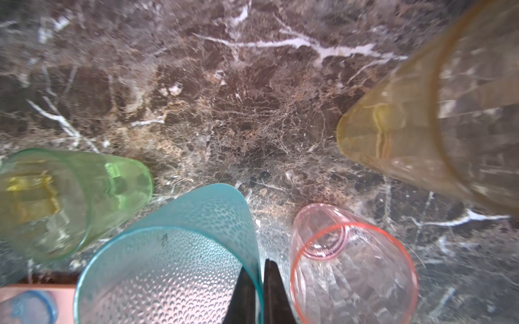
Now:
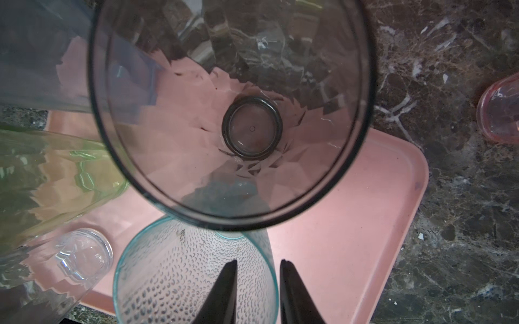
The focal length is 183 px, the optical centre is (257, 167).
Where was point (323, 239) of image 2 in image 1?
out of view
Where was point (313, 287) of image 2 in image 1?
out of view
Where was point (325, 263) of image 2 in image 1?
out of view
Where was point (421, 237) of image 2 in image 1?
out of view
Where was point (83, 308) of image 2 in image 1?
out of view
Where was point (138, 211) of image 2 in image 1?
out of view
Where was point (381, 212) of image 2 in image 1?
out of view
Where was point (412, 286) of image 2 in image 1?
out of view
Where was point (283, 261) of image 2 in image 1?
on the gripper
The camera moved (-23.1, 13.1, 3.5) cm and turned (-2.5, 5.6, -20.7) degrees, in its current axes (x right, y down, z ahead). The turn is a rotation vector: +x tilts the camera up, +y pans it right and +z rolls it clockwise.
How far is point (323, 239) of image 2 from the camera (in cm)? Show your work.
Same point in image 1: out of view, so can't triangulate
Depth by eye ≈ 20.1 cm
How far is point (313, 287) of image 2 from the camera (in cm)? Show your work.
Same point in image 1: out of view, so can't triangulate
Depth by eye ≈ 20.7 cm
